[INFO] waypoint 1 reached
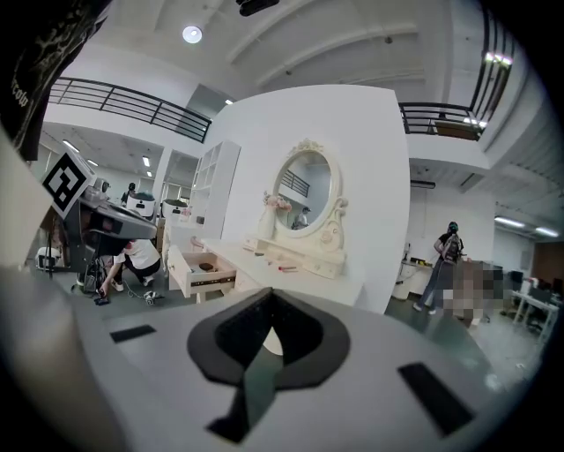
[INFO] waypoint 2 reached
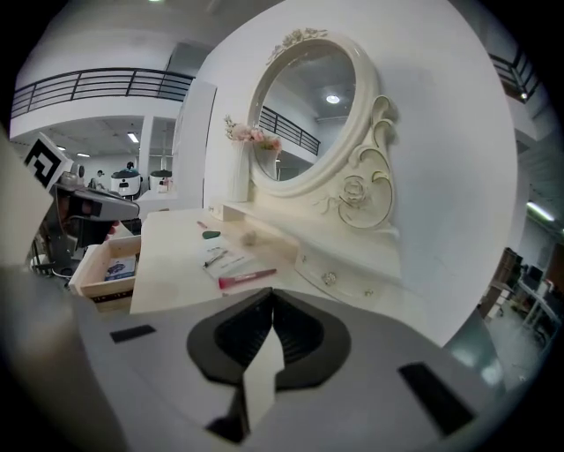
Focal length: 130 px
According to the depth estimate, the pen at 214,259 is 0.28m from the camera.
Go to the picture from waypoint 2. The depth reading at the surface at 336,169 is 0.29m.
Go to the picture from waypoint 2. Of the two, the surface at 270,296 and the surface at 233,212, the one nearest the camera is the surface at 270,296.
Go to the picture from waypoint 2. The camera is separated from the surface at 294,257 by 0.34m.
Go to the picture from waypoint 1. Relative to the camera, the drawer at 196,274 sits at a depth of 0.48m.
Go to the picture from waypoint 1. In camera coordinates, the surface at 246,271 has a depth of 0.53m.
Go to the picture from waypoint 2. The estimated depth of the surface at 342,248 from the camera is 0.21m.
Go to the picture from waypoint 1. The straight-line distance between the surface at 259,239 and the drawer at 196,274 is 0.51m.
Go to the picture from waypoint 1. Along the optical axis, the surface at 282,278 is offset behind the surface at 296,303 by 0.43m.
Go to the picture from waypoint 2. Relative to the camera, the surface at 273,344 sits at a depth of 0.13m.
